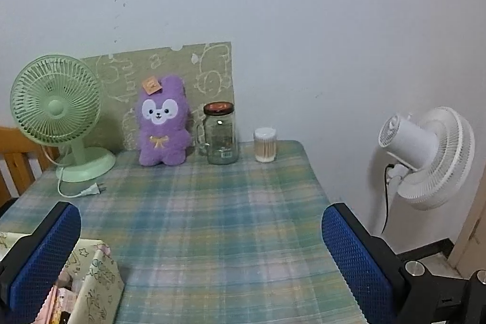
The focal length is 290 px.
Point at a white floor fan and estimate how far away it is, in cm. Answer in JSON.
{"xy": [433, 150], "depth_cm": 56.4}
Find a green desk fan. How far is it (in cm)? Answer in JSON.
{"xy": [56, 92], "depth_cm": 57.4}
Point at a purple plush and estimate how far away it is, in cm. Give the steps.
Pixel: (161, 113)
Edge pixels: (160, 79), (166, 164)
Size in pixels = √((166 - 160)² + (164 - 79)²) = 85 px
Real size ≈ 21.6 cm
Distance from the camera = focal length · real size / size in pixels = 290 · 21.6 / 85 = 73.7 cm
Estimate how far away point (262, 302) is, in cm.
32.7
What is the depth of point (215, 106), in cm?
67.9
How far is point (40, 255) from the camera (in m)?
0.075
